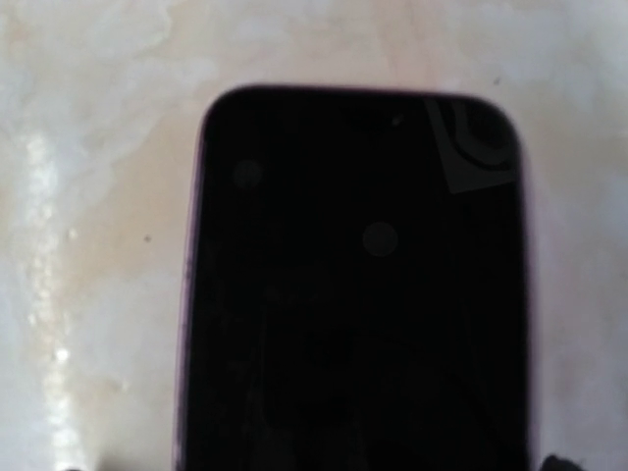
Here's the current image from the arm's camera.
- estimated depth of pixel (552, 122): 119 millimeters.
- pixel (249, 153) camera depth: 115 millimeters.
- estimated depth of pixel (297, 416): 97 millimeters.
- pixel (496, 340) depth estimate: 105 millimeters.
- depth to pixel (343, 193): 111 millimeters.
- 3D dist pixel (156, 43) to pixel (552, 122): 104 millimeters.
